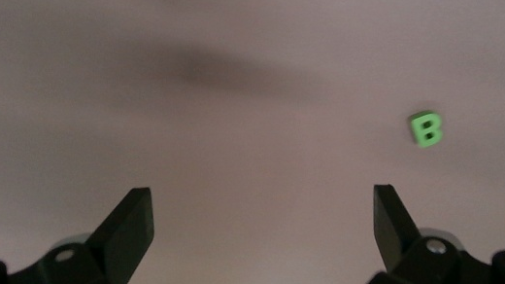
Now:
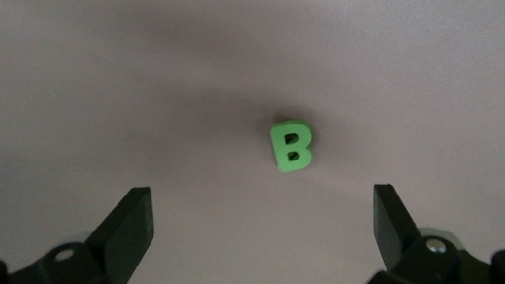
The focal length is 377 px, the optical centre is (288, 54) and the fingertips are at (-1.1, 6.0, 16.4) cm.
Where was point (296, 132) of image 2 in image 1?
[431, 120]
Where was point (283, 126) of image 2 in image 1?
[423, 116]
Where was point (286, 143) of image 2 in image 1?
[424, 127]
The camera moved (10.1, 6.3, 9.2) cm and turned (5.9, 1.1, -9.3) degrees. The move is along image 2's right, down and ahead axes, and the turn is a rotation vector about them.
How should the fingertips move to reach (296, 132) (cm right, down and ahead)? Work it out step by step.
Match in image 1: (431, 120)
Lens distortion: small
Without the rotation = (431, 120) rotated by (-5.9, -1.1, 9.3) degrees = (411, 183)
Disparity in x = 411 - 296 = 115 px
Pixels from centre = 411 - 288 = 123 px
Depth = (focal length * move right - pixels from centre * move ahead) / disparity = (377 * 10.1 - 123 * 9.2) / 115 = (3807.7 - 1131.6) / 115 = 2676.1 / 115 = 23.3 cm
Right of the camera = (x - centre x) * depth / focal length = (296 - 288) * 23.3 / 377 = 0.5 cm
Down from the camera = (y - centre y) * depth / focal length = (132 - 54) * 23.3 / 377 = 4.8 cm
From the fingertips = (right, down, depth) - fingertips = (0.5, 4.8, 23.3) - (-1.1, 6.0, 16.4) = (1.6, -1.2, 6.9) cm
Between the fingers? no
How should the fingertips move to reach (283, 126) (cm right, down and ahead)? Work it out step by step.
Match in image 1: (423, 116)
Lens distortion: small
Without the rotation = (423, 116) rotated by (-5.9, -1.1, 9.3) degrees = (403, 177)
Disparity in x = 403 - 283 = 120 px
Pixels from centre = 403 - 288 = 115 px
Depth = (focal length * move right - pixels from centre * move ahead) / disparity = (377 * 10.1 - 115 * 9.2) / 120 = (3807.7 - 1058) / 120 = 2749.7 / 120 = 22.9 cm
Right of the camera = (x - centre x) * depth / focal length = (283 - 288) * 22.9 / 377 = -0.3 cm
Down from the camera = (y - centre y) * depth / focal length = (126 - 54) * 22.9 / 377 = 4.4 cm
From the fingertips = (right, down, depth) - fingertips = (-0.3, 4.4, 22.9) - (-1.1, 6.0, 16.4) = (0.8, -1.6, 6.5) cm
Between the fingers? no
